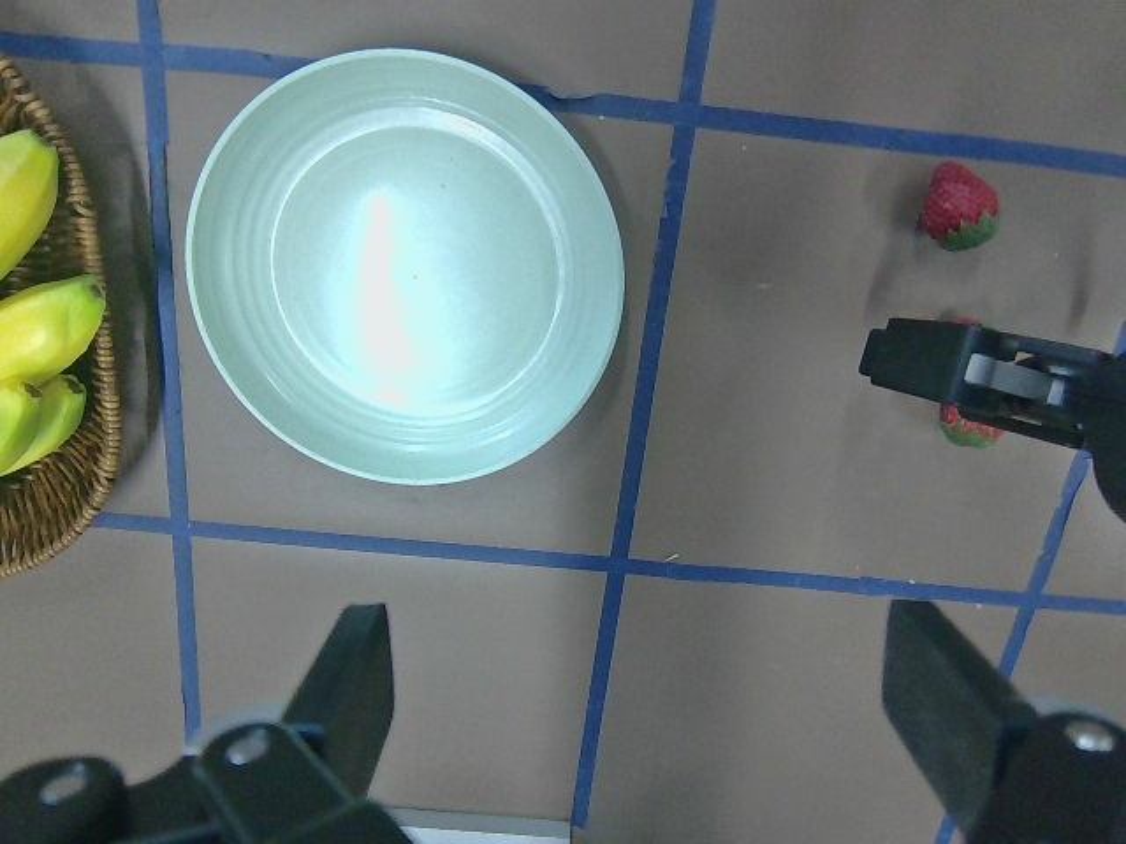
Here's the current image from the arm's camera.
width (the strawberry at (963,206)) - 1.3 inches
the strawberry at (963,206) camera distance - 14.3 inches
